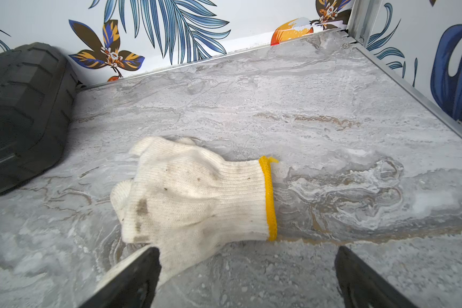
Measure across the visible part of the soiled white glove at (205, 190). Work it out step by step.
Real size ≈ 13.7 cm
Opposite edges: (121, 223), (269, 165)
Apparent size = √((269 - 121)² + (223 - 165)²) = 159 px
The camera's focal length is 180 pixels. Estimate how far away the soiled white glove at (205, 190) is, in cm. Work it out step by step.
Distance = focal length × real size / apparent size = 180 × 13.7 / 159 = 15.5 cm
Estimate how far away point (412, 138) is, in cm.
18.7
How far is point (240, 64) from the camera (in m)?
0.332
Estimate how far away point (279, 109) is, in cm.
24.4
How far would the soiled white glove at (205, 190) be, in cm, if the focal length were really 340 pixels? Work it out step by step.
Distance = focal length × real size / apparent size = 340 × 13.7 / 159 = 29.3 cm
